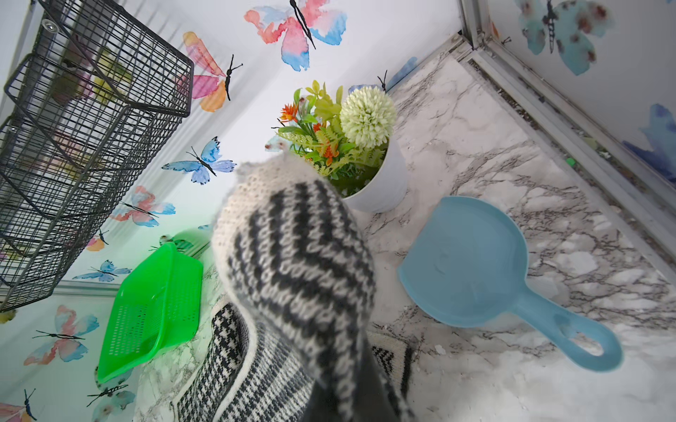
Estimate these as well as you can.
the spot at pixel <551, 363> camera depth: 23.2 centimeters
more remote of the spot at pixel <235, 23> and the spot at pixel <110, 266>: the spot at pixel <110, 266>
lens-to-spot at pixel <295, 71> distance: 41.6 centimeters
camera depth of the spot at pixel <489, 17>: 38.7 centimeters
